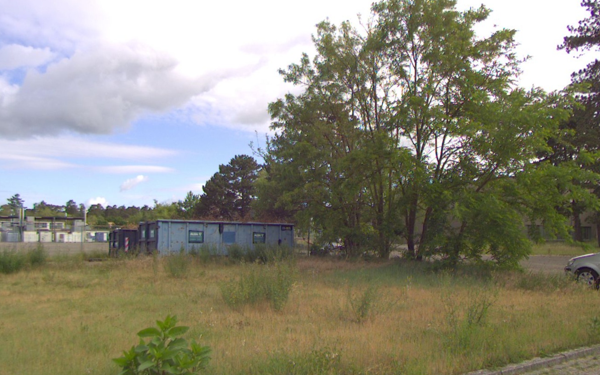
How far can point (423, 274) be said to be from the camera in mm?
12946

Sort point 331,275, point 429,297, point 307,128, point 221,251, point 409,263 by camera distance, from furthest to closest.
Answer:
point 221,251, point 307,128, point 409,263, point 331,275, point 429,297

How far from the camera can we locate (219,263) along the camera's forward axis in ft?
54.9

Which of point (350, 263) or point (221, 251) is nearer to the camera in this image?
point (350, 263)

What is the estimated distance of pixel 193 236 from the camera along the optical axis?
18523 millimetres

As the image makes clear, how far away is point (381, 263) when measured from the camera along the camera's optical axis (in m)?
14.6

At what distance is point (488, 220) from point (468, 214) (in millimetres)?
1220

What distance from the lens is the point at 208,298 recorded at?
31.6ft

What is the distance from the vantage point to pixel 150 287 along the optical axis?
11002mm

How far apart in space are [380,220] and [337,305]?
754 cm

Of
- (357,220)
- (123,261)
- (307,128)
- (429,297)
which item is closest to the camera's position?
(429,297)

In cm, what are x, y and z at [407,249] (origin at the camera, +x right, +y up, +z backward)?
(397, -222, -1677)

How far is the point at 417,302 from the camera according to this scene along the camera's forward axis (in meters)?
9.15

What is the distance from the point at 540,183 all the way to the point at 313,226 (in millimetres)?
8363

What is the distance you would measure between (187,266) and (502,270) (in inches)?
392

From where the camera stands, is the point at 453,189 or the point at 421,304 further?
the point at 453,189

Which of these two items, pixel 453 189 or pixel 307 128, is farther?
pixel 307 128

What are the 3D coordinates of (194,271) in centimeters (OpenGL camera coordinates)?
(-330, -253, -1394)

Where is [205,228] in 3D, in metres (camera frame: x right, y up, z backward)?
(-3.96, -1.65, -18.85)

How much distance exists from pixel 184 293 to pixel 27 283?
14.0 feet

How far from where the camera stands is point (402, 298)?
9.87 metres

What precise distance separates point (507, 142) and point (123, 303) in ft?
34.8

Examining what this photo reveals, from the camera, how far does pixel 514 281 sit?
12137 mm
